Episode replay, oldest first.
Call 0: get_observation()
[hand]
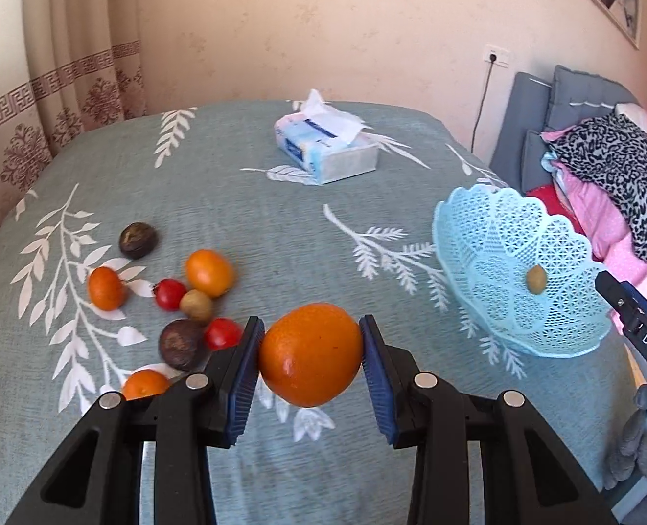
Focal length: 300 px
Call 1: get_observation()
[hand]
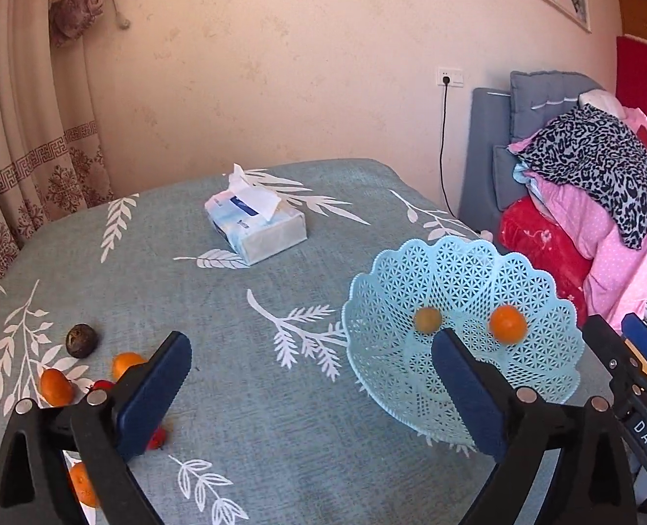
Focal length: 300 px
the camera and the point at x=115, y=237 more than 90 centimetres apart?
no
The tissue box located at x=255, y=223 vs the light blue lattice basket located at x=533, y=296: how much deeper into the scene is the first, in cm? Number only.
10.0
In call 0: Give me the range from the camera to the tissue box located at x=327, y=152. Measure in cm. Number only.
33.6
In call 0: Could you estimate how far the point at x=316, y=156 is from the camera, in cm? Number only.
33.9
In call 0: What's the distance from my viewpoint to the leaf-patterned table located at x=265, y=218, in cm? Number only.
31.3
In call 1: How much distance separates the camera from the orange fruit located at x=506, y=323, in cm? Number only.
23.5
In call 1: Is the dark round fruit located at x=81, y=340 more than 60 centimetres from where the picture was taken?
no
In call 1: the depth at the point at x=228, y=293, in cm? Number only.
31.9
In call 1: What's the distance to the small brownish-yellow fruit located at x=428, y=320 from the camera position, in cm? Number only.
26.3
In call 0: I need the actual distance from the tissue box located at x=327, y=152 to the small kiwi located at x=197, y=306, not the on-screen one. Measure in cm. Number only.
22.7
